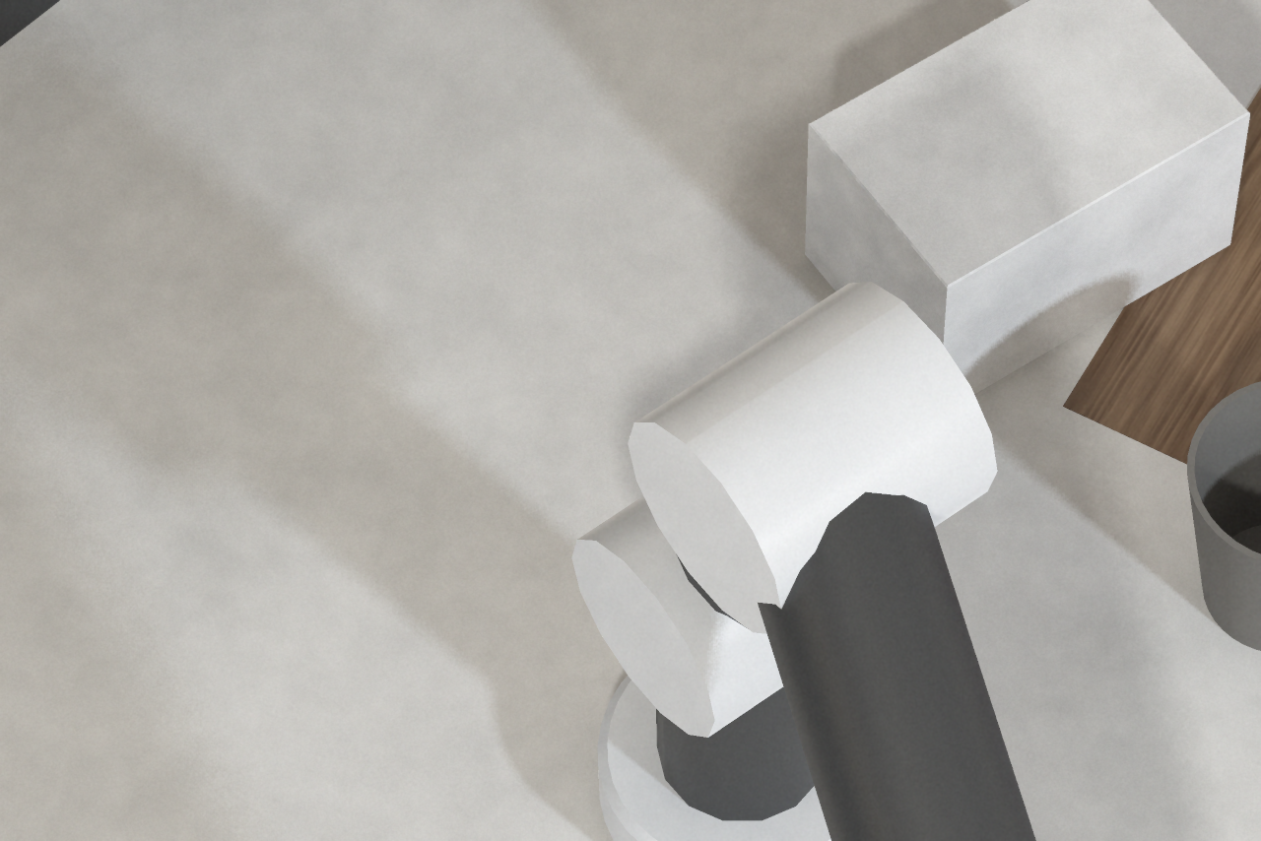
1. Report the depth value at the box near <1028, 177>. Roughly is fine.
2.1 meters
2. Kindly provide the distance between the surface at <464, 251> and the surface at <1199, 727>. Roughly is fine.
0.4 meters
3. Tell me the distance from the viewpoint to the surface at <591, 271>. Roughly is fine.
2.2 meters
